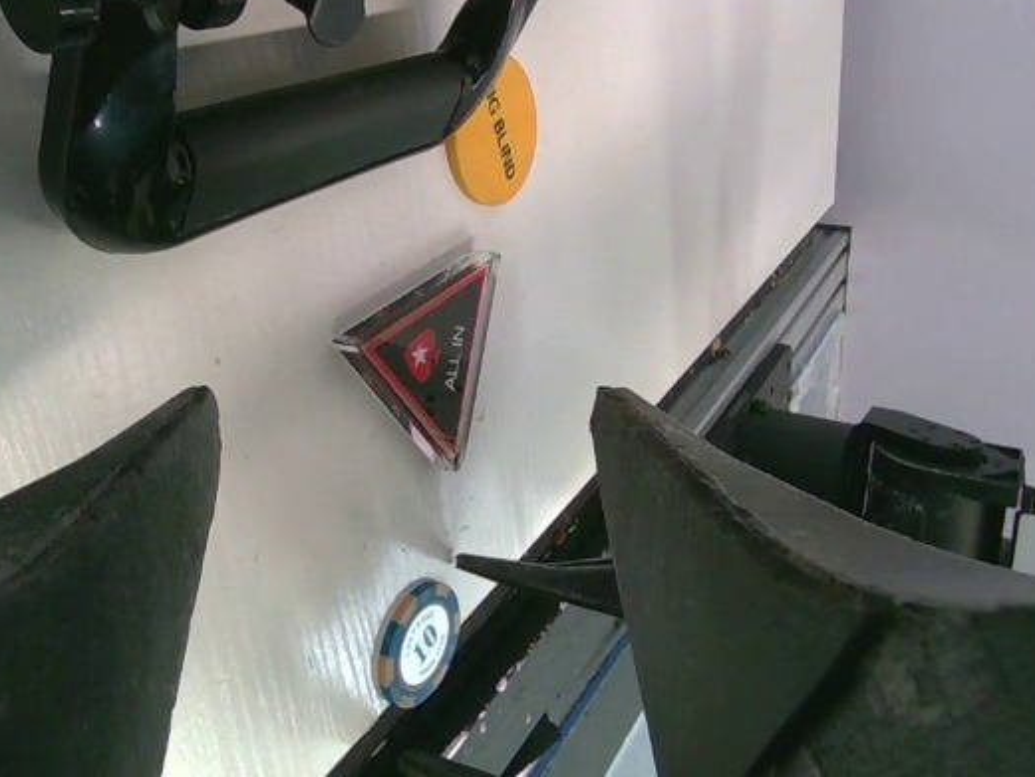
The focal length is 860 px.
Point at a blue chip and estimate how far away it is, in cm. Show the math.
Pixel: (420, 628)
Edges: (393, 705), (439, 584)
Size in the image = √((439 − 393)² + (705 − 584)²) = 129 px
Physical size ≈ 3.9 cm
Depth = focal length × physical size ÷ size in the image = 860 × 3.9 ÷ 129 = 26.0 cm
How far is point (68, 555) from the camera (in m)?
0.084
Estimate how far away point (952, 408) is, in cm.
74.1
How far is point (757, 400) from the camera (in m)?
0.525
